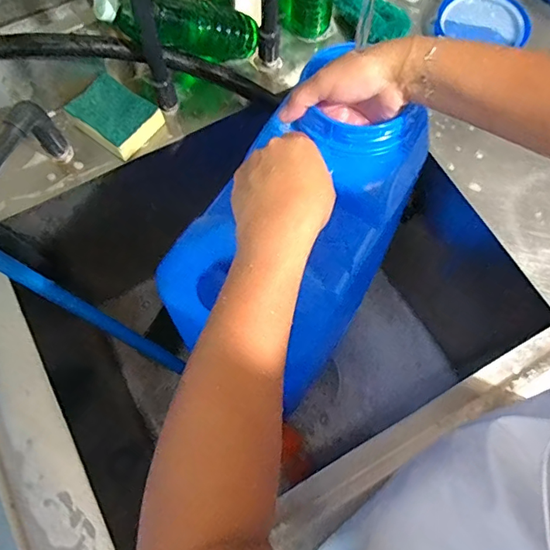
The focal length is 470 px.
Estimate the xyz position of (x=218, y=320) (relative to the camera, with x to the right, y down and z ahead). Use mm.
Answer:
(-36, 29, 295)

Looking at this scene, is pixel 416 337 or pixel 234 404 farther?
pixel 416 337

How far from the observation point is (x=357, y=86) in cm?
40.6

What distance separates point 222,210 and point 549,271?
39.5 centimetres

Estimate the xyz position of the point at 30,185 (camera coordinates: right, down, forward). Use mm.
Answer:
(-304, -112, 583)

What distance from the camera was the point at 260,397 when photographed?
28.3cm

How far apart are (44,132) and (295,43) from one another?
354 mm

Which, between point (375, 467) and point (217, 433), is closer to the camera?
point (217, 433)

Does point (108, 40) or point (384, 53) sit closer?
point (384, 53)

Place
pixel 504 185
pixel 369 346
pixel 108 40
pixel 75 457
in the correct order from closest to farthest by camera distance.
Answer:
1. pixel 75 457
2. pixel 108 40
3. pixel 504 185
4. pixel 369 346

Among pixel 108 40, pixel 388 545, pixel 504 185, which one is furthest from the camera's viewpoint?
pixel 504 185

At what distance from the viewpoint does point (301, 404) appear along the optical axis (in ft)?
2.64

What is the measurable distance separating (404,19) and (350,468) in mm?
557

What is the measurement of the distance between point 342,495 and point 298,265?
28.3 centimetres

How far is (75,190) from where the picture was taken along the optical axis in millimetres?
596

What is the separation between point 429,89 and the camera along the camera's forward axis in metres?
0.39

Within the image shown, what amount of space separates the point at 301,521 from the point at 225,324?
0.896 ft

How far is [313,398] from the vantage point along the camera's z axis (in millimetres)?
813

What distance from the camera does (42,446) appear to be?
1.557 feet

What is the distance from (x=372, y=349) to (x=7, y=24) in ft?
2.43

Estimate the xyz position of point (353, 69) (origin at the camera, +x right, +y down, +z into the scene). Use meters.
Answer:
(0.066, -0.174, 0.397)

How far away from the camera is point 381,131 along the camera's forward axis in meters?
0.43

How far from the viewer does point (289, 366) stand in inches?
32.38
